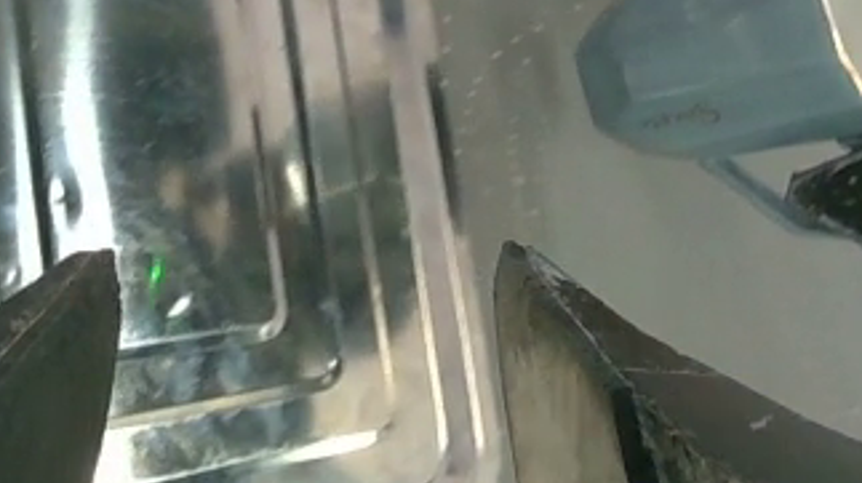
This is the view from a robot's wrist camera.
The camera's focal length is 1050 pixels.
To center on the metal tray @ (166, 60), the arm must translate left.
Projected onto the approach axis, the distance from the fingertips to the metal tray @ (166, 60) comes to 7 in.
